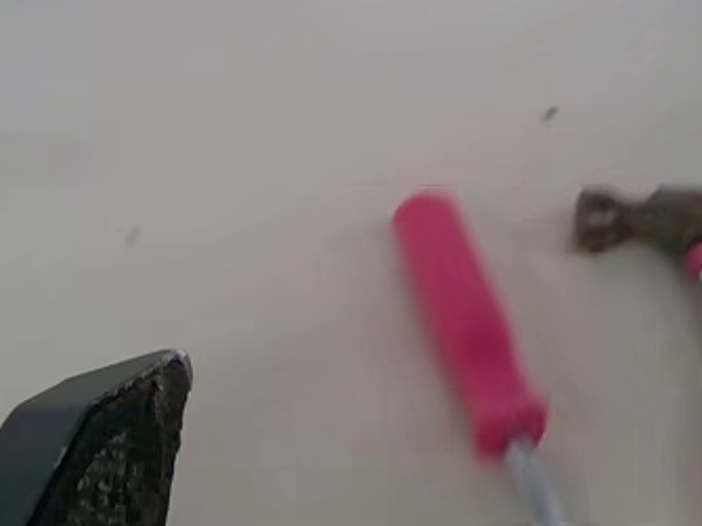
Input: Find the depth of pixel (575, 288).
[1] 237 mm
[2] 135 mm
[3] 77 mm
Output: [1] 237 mm
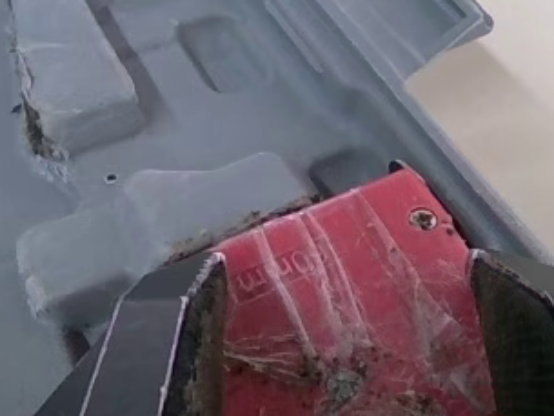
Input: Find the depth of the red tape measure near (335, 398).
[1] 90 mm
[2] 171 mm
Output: [1] 90 mm
